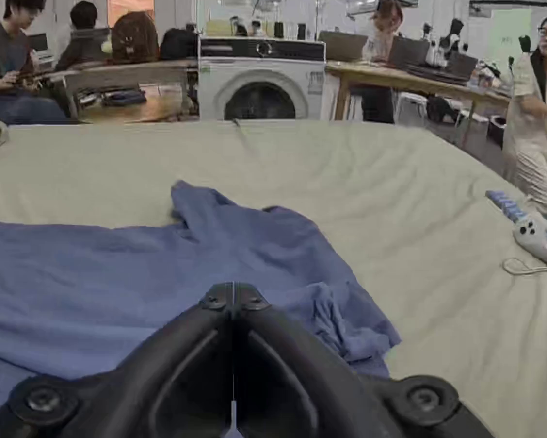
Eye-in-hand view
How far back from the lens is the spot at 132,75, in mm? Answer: It's roughly 1063 millimeters from the lens.
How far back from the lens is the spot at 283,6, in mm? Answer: It's roughly 5759 millimeters from the lens.
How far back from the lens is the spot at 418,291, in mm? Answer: It's roughly 317 millimeters from the lens.
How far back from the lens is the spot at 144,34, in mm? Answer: It's roughly 934 millimeters from the lens.
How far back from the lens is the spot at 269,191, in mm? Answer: It's roughly 476 millimeters from the lens.
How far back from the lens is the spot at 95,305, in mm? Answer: It's roughly 248 millimeters from the lens.
